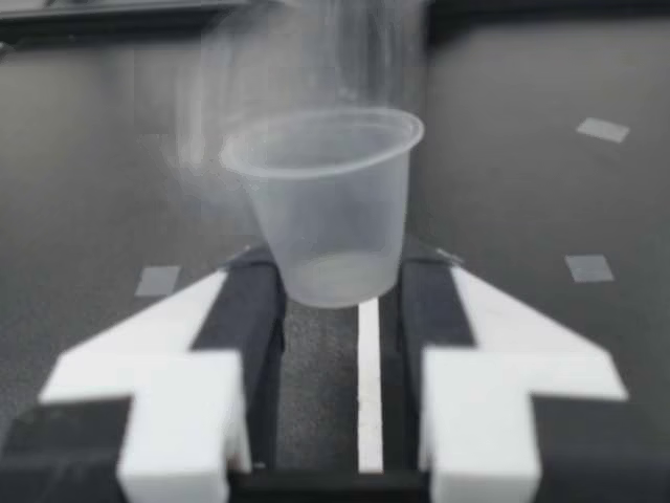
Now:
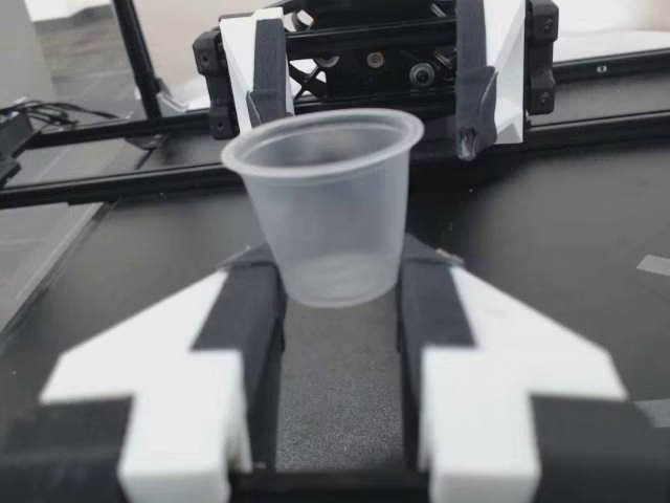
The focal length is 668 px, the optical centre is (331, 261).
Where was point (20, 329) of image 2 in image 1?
out of view
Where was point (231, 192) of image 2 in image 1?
[149, 40]
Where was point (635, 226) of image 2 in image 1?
[580, 93]
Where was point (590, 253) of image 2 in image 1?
[533, 116]
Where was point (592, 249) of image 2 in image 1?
[534, 113]
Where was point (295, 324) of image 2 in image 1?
[215, 175]
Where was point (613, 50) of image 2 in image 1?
out of view
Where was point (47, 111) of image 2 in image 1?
out of view
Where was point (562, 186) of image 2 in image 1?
[508, 49]
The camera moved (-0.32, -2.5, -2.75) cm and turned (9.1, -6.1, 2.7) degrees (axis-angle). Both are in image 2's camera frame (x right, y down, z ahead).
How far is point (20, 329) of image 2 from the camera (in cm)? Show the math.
In image 1: out of view, so can't triangulate
Depth ~ 47.4 cm
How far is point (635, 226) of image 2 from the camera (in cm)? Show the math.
In image 1: (580, 93)
Lens distortion: small
With the camera's turn undone = (580, 93) rotated by (-9.1, 6.1, -2.7) degrees = (650, 184)
Disparity in y = 184 - 226 = -42 px
Pixels from centre = 184 - 261 = -77 px
Depth = (focal length * move down - pixels from centre * move ahead) / disparity = (668 * (-2.5) - (-77) * (-2.75)) / (-42) = (-1670 - 211.75) / (-42) = -1881.75 / (-42) = 44.8 cm
